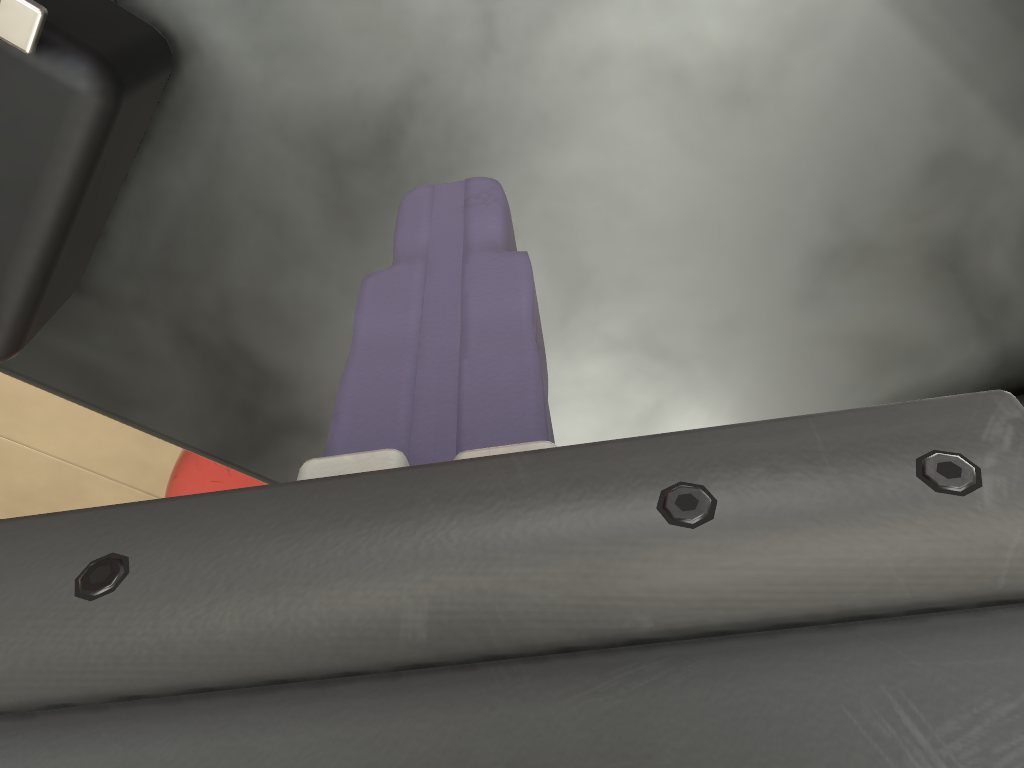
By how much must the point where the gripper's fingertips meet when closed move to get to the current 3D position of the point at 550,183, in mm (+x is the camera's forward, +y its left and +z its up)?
(76, -22, 29)

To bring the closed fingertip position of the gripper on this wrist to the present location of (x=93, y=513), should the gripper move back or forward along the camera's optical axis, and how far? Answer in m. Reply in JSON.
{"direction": "back", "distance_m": 0.079}

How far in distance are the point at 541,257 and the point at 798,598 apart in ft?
0.636

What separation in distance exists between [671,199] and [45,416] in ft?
3.747

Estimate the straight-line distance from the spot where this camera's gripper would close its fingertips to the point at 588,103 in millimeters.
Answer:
87

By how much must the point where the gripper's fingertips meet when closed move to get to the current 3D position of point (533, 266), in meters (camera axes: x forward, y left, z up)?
(0.091, -0.017, 0.006)

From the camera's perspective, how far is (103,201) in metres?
0.196

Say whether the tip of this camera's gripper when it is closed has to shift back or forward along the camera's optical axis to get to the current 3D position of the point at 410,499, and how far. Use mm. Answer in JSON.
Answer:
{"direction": "back", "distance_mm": 83}

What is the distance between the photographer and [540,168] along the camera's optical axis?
0.730 feet

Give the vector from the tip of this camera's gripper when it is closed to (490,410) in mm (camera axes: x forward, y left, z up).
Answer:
(-58, -8, -35)

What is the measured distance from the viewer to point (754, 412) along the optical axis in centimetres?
28.0

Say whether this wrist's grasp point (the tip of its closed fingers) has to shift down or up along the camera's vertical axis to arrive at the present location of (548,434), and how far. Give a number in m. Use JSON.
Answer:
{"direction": "down", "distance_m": 0.038}

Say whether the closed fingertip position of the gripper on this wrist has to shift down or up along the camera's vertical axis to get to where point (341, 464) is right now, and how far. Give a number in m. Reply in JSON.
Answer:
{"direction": "down", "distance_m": 0.041}

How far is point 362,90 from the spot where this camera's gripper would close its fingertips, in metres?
0.082

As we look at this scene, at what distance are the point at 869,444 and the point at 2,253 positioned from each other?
18.8cm

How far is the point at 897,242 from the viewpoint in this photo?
0.246 m

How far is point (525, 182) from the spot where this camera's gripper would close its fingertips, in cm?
8.2

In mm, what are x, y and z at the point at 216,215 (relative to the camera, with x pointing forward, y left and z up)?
(223, 88, 50)

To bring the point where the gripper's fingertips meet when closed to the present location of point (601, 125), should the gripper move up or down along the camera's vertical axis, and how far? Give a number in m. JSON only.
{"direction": "up", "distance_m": 0.044}

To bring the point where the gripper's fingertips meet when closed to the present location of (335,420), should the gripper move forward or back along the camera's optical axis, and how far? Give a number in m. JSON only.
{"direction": "back", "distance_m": 0.054}
